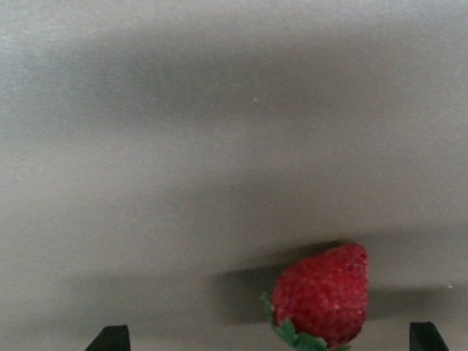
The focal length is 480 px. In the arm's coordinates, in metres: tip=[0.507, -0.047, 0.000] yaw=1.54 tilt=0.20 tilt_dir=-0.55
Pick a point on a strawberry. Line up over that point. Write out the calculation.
Strawberry: at (316, 306)
Going straight down, the gripper lands at: (274, 315)
Offset right in the image ≈ 0.016 m
Offset up in the image ≈ 0.022 m
Image right, in the arm's axes = (cos(yaw), sin(yaw)) = (cos(1.54), sin(1.54)) = (0.031, 1.000)
Image up, in the arm's axes = (-sin(yaw), cos(yaw)) = (-1.000, 0.031)
Move = offset right × image right + offset up × image up = 0.016 × (0.031, 1.000) + 0.022 × (-1.000, 0.031) = (-0.022, 0.017) m
Goal = tip + move = (0.507, -0.047) + (-0.022, 0.017) = (0.485, -0.030) m
Distance to move = √((-0.022)² + 0.017²) = 0.028 m
Lined up already (within 0.02 m)? 0.028 ≥ 0.02, so no
